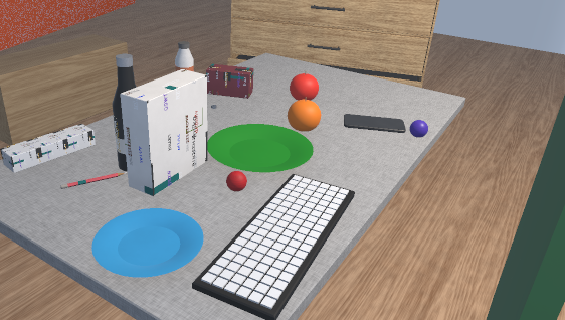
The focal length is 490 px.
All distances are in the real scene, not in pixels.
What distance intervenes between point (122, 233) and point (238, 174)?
0.787ft

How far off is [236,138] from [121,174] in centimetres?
28.3

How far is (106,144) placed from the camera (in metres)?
1.062

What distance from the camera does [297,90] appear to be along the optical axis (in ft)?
4.333

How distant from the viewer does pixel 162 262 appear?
2.406ft

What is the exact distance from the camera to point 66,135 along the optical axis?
39.70 inches

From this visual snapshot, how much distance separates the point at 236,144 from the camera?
1.095 meters

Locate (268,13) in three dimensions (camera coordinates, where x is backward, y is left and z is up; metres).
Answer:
(-2.122, 0.060, 0.644)

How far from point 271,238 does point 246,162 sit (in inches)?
10.90

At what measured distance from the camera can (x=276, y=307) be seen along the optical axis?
0.659 metres

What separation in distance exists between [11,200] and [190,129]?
348 mm

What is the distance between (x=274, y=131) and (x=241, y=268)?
487mm

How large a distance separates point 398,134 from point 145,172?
63.5 cm

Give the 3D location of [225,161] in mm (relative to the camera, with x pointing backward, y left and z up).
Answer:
(-1000, 118, -3)

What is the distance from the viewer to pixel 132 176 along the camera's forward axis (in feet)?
2.952

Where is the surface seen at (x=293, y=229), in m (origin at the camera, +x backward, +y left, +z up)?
(-0.808, -0.017, -0.115)

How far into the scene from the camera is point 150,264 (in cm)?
72.7

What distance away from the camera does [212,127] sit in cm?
117.6
